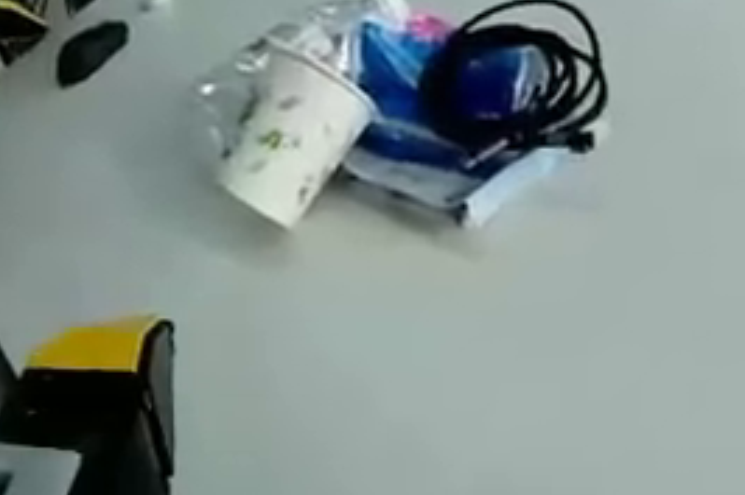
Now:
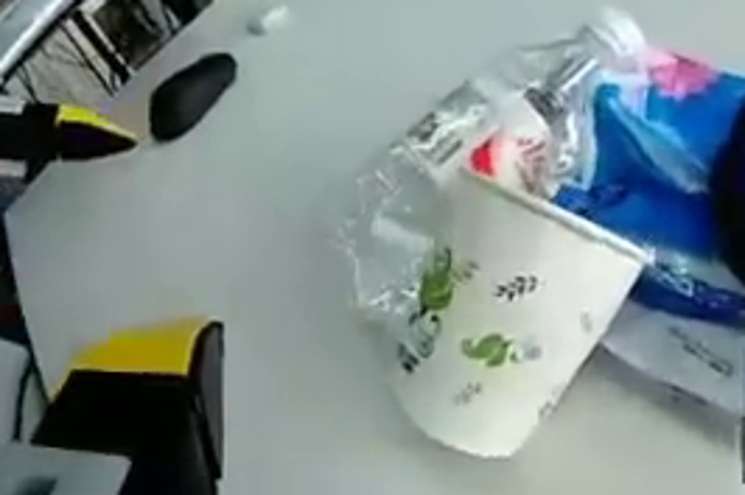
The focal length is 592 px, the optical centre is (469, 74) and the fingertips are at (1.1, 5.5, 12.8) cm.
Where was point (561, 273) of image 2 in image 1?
[316, 98]
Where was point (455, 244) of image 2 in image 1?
[260, 86]
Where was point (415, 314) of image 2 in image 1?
[232, 129]
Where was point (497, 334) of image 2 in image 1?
[276, 129]
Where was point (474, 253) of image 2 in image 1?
[269, 87]
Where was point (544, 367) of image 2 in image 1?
[303, 156]
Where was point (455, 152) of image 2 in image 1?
[271, 56]
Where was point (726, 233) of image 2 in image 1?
[430, 107]
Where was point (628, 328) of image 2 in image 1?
[367, 164]
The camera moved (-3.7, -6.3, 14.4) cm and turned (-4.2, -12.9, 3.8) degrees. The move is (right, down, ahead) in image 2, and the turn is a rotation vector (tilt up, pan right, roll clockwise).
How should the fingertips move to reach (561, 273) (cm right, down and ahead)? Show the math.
Same point in image 1: (316, 98)
Lens distortion: small
Without the rotation = (316, 98) rotated by (4.2, 12.9, -3.8) degrees = (453, 60)
Disparity in y = 60 - 273 = -213 px
Pixels from centre = 60 - 74 = -14 px
Depth = (focal length * move down - pixels from centre * move ahead) / disparity = (592 * (-6.3) - (-14) * 14.4) / (-213) = (-3729.6 - (-201.6)) / (-213) = -3528 / (-213) = 16.6 cm
Right of the camera: about 2.7 cm
Down from the camera: about 5.9 cm
From the fingertips = (right, down, depth) - fingertips = (2.7, 5.9, 16.6) - (1.1, 5.5, 12.8) = (1.6, 0.4, 3.8) cm
Between the fingers? no
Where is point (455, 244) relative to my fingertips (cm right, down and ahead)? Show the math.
Same point in image 1: (260, 86)
Lens distortion: small
Without the rotation = (260, 86) rotated by (4.2, 12.9, -3.8) degrees = (401, 52)
Disparity in y = 52 - 244 = -192 px
Pixels from centre = 52 - 74 = -22 px
Depth = (focal length * move down - pixels from centre * move ahead) / disparity = (592 * (-6.3) - (-22) * 14.4) / (-192) = (-3729.6 - (-316.8)) / (-192) = -3412.8 / (-192) = 17.8 cm
Right of the camera: about -0.4 cm
Down from the camera: about 5.3 cm
From the fingertips = (right, down, depth) - fingertips = (-0.4, 5.3, 17.8) - (1.1, 5.5, 12.8) = (-1.5, -0.2, 5.0) cm
Between the fingers? no
